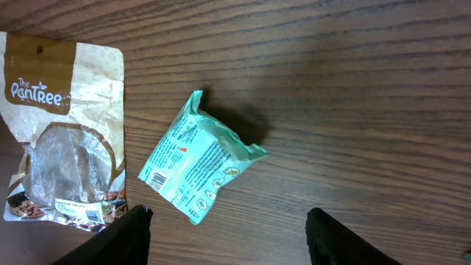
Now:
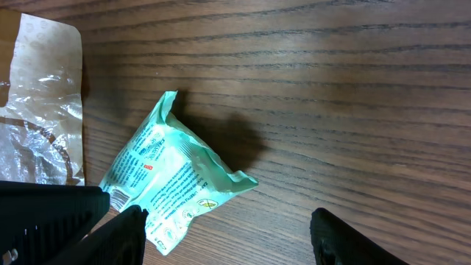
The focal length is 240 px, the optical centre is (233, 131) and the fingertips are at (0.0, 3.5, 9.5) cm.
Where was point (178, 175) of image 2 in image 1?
[208, 152]
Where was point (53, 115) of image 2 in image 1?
[102, 119]
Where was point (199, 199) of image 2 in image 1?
[225, 168]
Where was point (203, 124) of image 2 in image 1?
[222, 113]
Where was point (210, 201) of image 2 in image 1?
[233, 169]
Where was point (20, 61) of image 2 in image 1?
[77, 78]
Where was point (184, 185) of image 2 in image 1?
[213, 159]
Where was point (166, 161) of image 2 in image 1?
[198, 142]
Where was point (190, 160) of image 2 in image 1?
[217, 139]
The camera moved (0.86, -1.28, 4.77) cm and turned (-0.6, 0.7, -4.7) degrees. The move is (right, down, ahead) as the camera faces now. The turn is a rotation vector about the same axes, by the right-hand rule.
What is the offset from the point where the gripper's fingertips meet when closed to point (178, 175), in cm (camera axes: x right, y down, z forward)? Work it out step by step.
Match in image 1: (208, 152)
Lens distortion: small
With the camera's turn undone = (208, 152) rotated by (0.6, -0.7, 4.7) degrees = (204, 147)
Parallax in y = 147 - 175 = -28 px
Pixels from centre = 147 - 131 = 16 px
Depth = (focal length * move down - pixels from centre * move ahead) / parallax = (240 * (-1.28) - 16 * 4.77) / (-28) = (-307.2 - 76.32) / (-28) = -383.52 / (-28) = 13.7 cm
Right of the camera = (x - centre x) * depth / focal length = (178 - 233) * 13.7 / 240 = -3.1 cm
Down from the camera = (y - centre y) * depth / focal length = (175 - 131) * 13.7 / 240 = 2.5 cm
From the fingertips = (right, down, depth) - fingertips = (-3.1, 2.5, 13.7) - (0.0, 3.5, 9.5) = (-3.1, -1.0, 4.2) cm
Would the fingertips close on that exact spot? no
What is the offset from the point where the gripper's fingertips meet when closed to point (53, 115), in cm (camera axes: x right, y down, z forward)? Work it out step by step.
Match in image 1: (102, 119)
Lens distortion: small
With the camera's turn undone = (102, 119) rotated by (0.6, -0.7, 4.7) degrees = (100, 105)
Parallax in x = 100 - 53 = 47 px
Pixels from centre = 100 - 233 = -133 px
Depth = (focal length * move right - pixels from centre * move ahead) / parallax = (240 * 0.86 - (-133) * 4.77) / 47 = (206.4 - (-634.41)) / 47 = 840.81 / 47 = 17.9 cm
Right of the camera: about -13.6 cm
Down from the camera: about -1.2 cm
From the fingertips = (right, down, depth) - fingertips = (-13.6, -1.2, 17.9) - (0.0, 3.5, 9.5) = (-13.6, -4.7, 8.4) cm
Would the fingertips close on that exact spot? no
